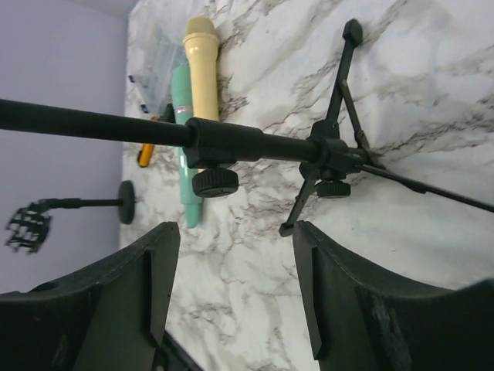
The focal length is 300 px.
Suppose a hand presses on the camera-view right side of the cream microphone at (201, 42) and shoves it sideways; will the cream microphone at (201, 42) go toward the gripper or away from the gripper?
away from the gripper

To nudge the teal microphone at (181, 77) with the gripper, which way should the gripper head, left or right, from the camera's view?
left

